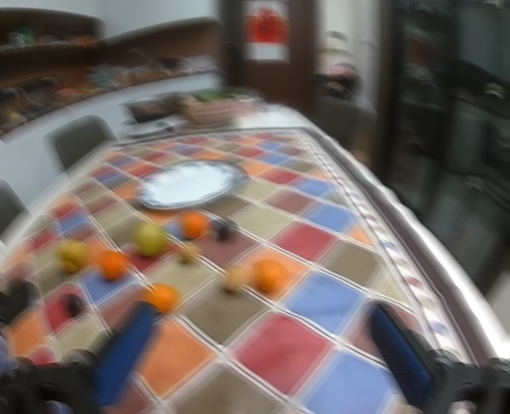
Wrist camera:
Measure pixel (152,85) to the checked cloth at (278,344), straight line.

Approximately 218.7cm

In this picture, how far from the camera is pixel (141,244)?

Approximately 29.8cm

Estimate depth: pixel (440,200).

Approximately 123.6cm

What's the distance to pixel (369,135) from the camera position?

Approximately 190.0cm

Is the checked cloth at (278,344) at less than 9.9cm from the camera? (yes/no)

No

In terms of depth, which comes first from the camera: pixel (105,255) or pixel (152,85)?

Pixel (105,255)

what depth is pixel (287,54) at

Approximately 217.1cm

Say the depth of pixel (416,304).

Approximately 22.4cm

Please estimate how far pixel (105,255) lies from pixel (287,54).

Approximately 253.3cm

